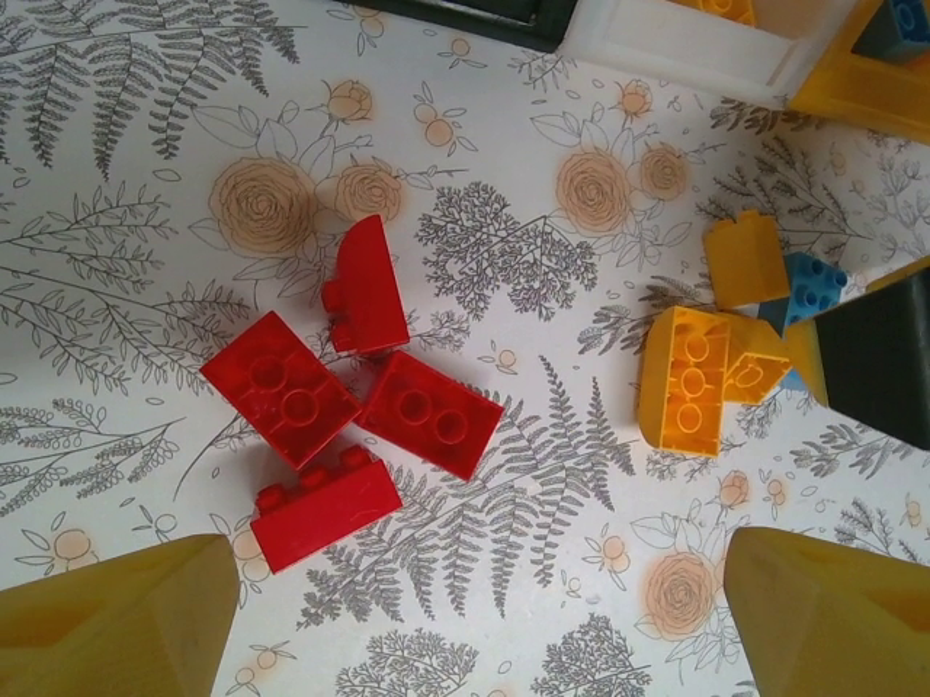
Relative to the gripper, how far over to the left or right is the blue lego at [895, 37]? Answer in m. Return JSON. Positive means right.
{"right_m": 0.200}
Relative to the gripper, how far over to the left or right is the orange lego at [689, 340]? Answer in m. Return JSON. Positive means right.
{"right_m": 0.097}
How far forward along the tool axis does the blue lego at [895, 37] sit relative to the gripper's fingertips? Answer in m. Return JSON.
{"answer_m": 0.237}
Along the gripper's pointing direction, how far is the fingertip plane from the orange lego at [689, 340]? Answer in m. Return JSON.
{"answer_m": 0.163}
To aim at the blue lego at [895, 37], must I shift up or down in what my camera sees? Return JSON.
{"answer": "up"}
